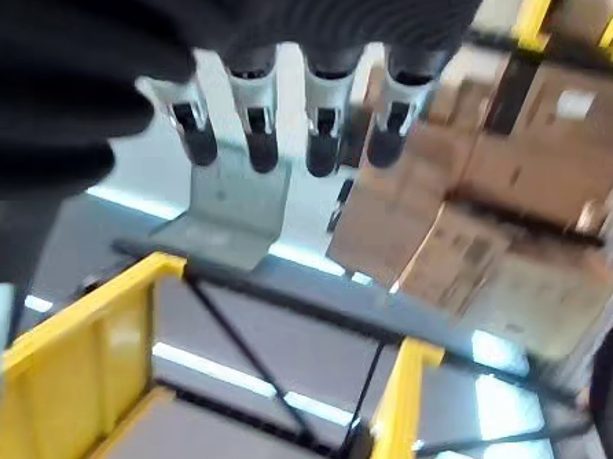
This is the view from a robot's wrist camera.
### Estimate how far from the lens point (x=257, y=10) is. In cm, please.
Maybe 7 centimetres.

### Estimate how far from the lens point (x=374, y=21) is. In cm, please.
Maybe 10 centimetres.

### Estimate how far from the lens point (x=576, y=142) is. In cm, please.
Maybe 163 centimetres.

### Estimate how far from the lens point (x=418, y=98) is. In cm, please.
Maybe 19 centimetres.

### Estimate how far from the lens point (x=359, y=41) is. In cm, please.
Maybe 14 centimetres.

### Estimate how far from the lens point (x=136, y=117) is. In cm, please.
Maybe 9 centimetres.

